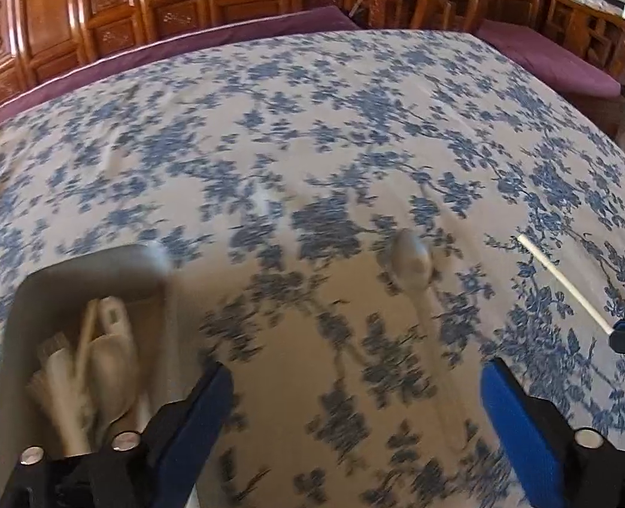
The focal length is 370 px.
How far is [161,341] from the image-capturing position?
212mm

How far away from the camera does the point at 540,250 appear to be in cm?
24.9

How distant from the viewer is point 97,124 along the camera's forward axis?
1.321 ft

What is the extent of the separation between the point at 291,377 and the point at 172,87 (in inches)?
16.95

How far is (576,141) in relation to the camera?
356 mm

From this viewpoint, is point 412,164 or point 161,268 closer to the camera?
point 161,268

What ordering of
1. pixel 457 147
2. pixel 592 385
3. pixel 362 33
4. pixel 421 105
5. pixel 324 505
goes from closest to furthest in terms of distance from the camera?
pixel 324 505 → pixel 592 385 → pixel 457 147 → pixel 421 105 → pixel 362 33

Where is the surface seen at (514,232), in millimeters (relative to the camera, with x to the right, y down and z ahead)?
(160, -19, 262)

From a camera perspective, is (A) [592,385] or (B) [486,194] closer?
(A) [592,385]

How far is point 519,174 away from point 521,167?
14 mm

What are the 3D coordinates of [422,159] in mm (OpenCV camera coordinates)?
(100, -88, 320)

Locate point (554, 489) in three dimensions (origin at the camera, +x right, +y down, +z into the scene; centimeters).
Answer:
(4.9, 5.0, 5.3)

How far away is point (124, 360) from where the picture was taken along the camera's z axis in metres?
0.190

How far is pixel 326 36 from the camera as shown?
55.2cm

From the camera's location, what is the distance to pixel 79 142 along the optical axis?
38.0 cm

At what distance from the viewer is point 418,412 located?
0.596 feet

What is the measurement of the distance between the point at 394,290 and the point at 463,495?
0.134m

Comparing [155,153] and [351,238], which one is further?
[155,153]

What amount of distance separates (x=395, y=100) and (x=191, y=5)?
973 millimetres

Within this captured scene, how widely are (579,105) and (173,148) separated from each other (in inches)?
42.00

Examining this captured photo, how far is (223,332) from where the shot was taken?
21.9 centimetres

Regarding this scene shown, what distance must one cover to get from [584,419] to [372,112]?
1.139 feet

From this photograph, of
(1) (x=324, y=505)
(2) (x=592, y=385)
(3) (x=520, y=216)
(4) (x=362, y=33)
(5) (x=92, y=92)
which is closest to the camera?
(1) (x=324, y=505)
